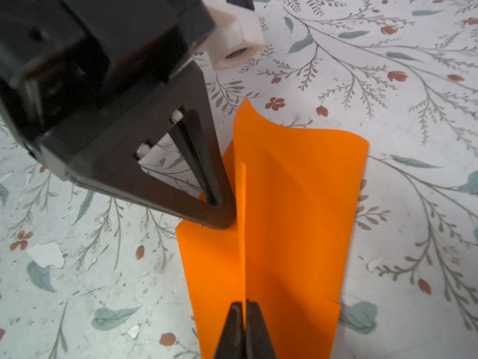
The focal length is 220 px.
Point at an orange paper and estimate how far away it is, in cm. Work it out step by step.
Position in the image: (272, 261)
Endpoints: (179, 225), (345, 263)
Size in pixels = sqrt((345 - 179)^2 + (263 - 225)^2) = 170 px
Actual size ≈ 9.8 cm
Distance from the camera = focal length * actual size / size in pixels = 220 * 9.8 / 170 = 12.7 cm
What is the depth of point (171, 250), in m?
0.135
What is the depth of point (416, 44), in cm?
21.0
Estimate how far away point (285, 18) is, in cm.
27.2
